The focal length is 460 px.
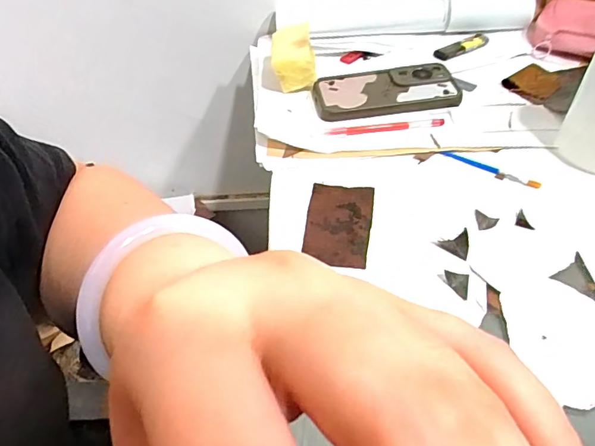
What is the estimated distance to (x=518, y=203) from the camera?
41.2cm

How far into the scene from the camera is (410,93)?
1.712 ft

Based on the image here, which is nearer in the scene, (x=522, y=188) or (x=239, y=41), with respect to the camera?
(x=522, y=188)

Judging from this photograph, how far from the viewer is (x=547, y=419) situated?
0.311 ft

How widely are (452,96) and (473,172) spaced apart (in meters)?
0.117

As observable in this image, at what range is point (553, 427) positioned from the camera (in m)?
0.094

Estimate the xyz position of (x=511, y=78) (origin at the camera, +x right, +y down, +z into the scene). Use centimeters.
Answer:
(25.3, -17.0, 54.9)

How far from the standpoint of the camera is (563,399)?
11.51 inches

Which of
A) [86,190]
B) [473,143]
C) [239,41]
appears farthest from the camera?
[239,41]

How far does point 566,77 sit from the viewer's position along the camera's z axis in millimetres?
559

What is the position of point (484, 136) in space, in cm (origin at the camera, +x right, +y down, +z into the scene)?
(19.3, -8.9, 47.9)

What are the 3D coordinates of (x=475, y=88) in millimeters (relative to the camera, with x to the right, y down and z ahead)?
(210, -158, 549)

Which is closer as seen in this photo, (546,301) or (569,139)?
(546,301)

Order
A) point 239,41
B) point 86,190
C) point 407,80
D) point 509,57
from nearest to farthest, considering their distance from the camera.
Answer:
point 86,190 → point 407,80 → point 509,57 → point 239,41

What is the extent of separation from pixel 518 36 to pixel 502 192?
31.3 cm

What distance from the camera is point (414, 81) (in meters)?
0.533

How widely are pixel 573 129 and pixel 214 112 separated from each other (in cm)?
56.4

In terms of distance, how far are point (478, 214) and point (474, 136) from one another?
0.111 meters

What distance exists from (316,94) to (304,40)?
6.0 cm

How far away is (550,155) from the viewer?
46.2cm

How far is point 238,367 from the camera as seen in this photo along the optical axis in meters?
0.085

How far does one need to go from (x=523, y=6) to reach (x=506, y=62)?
0.195m
